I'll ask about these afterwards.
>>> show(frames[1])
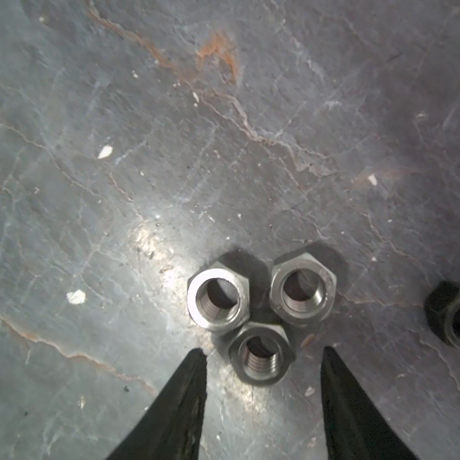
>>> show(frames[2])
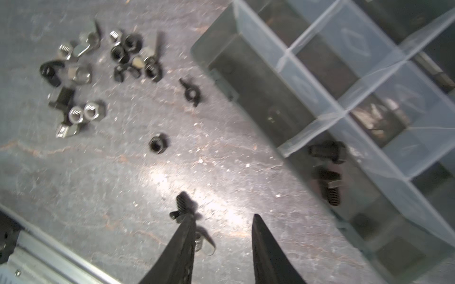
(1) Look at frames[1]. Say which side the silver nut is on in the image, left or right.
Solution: right
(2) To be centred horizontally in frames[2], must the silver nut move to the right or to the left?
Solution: right
